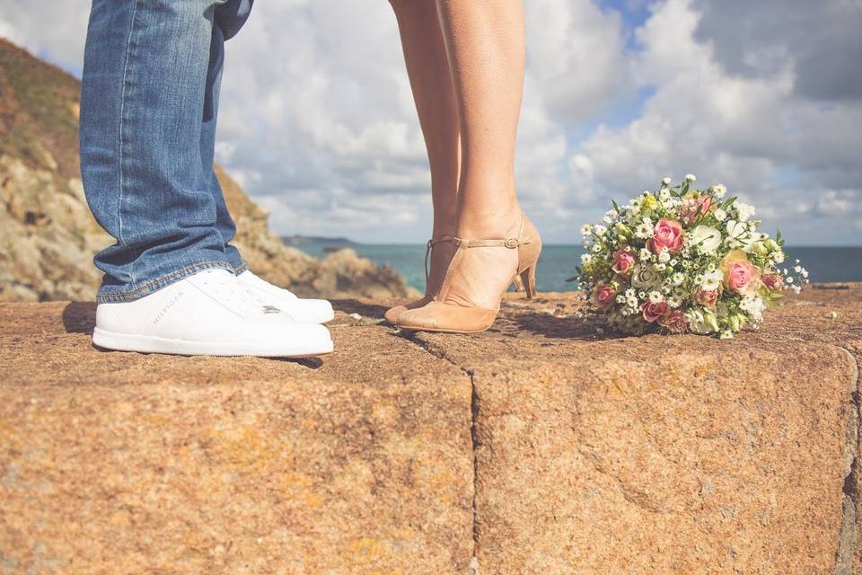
The real width of the white sneaker seen at x=206, y=322 is roughly ten centimetres.
Measured along its longest side, the white sneaker seen at x=206, y=322 is about twenty-seven centimetres.
Measured in 3D, the distance from the denim jeans hem seen at x=157, y=282 to the sneaker rubber sole seen at x=209, y=347 is twelve centimetres.
Tip to tip, the sneaker rubber sole seen at x=209, y=347 measures about twenty-eight centimetres.
